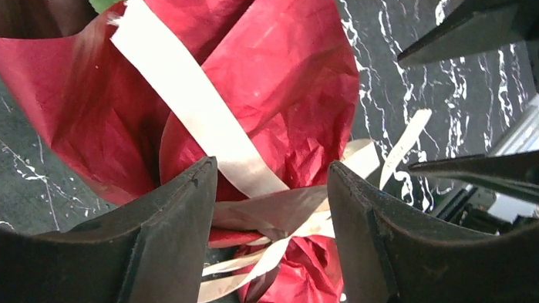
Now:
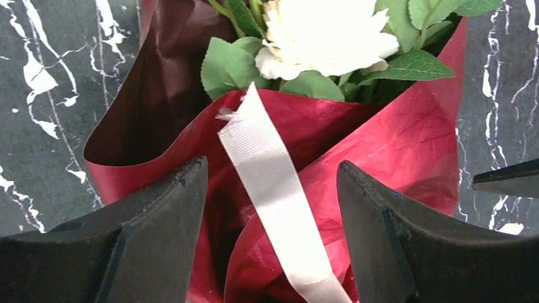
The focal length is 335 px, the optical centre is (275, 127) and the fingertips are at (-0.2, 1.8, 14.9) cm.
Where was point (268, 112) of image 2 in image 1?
[161, 17]
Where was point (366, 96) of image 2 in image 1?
out of view
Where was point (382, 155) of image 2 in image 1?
[275, 34]
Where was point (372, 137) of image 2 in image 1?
[261, 18]
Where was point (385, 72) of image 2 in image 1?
out of view
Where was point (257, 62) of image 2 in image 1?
out of view
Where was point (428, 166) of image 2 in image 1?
[319, 39]
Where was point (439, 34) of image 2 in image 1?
out of view
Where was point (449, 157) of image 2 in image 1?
[336, 28]
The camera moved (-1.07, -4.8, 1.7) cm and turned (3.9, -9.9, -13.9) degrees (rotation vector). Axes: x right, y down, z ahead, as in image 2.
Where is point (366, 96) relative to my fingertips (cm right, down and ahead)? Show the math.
Same point in image 1: out of view, so can't triangulate
Depth by eye ~ 17.6 cm
Right of the camera = (x - centre x) * depth / focal length = (366 - 275) * 17.6 / 335 = 4.8 cm
Down from the camera = (y - centre y) * depth / focal length = (96 - 127) * 17.6 / 335 = -1.6 cm
Offset = (right, down, depth) - fingertips = (4.8, -1.6, 17.6) - (-0.2, 1.8, 14.9) = (5.0, -3.4, 2.7) cm
Is that point where the fingertips would close? no
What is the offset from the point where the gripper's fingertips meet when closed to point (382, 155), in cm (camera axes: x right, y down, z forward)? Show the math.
Same point in image 1: (275, 34)
Lens distortion: small
Corrected for the turn = (275, 34) rotated by (-3.9, 9.9, 13.9) degrees = (352, 66)
Disparity in y = 66 - 155 = -89 px
Pixels from centre = 66 - 127 = -61 px
Depth = (focal length * move down - pixels from centre * move ahead) / disparity = (335 * (-4.8) - (-61) * 1.7) / (-89) = (-1608 - (-103.7)) / (-89) = -1504.3 / (-89) = 16.9 cm
Right of the camera = (x - centre x) * depth / focal length = (382 - 275) * 16.9 / 335 = 5.4 cm
Down from the camera = (y - centre y) * depth / focal length = (155 - 127) * 16.9 / 335 = 1.4 cm
Offset = (right, down, depth) - fingertips = (5.4, 1.4, 16.9) - (-0.2, 1.8, 14.9) = (5.6, -0.4, 2.0) cm
Is that point where the fingertips would close? no
